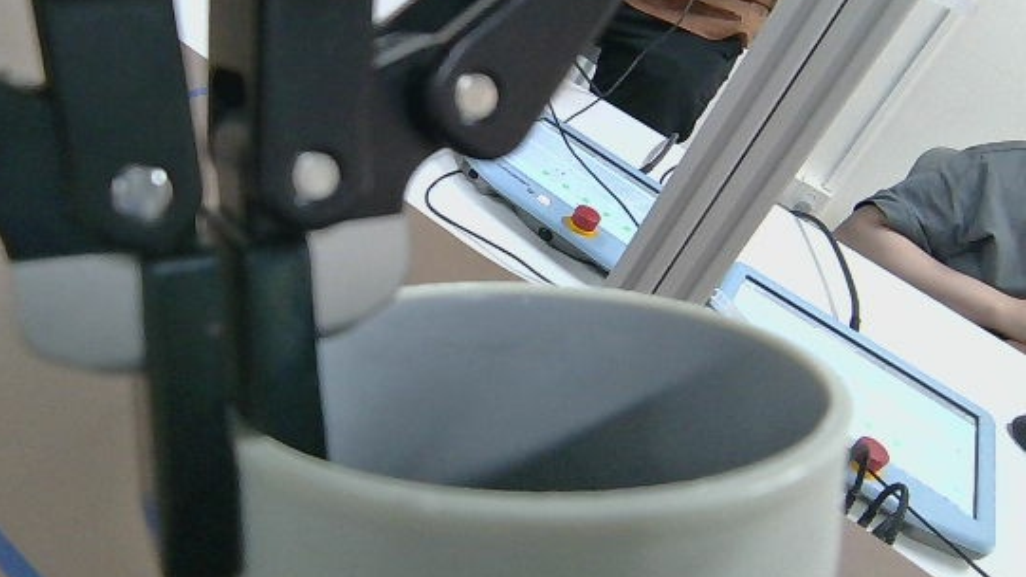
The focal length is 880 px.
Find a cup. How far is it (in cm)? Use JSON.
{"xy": [564, 464], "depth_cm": 15.6}
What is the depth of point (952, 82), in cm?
215.9
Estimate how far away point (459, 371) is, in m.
0.155
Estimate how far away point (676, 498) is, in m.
0.089
